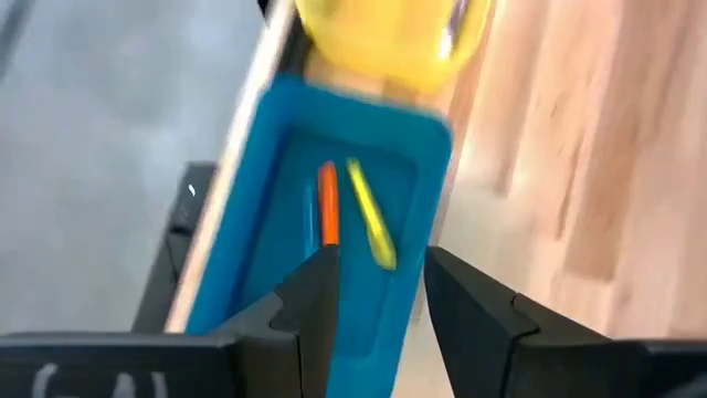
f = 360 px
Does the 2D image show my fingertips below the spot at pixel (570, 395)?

No.

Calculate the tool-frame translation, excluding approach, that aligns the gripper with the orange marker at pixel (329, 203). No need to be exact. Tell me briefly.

Go 0.03 m left and 0.04 m down.

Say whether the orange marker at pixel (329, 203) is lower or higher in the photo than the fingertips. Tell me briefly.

In the photo, the orange marker at pixel (329, 203) appears higher than the fingertips.

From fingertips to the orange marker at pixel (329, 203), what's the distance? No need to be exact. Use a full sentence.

The gap from the gripper tips to the orange marker at pixel (329, 203) is around 0.17 m.

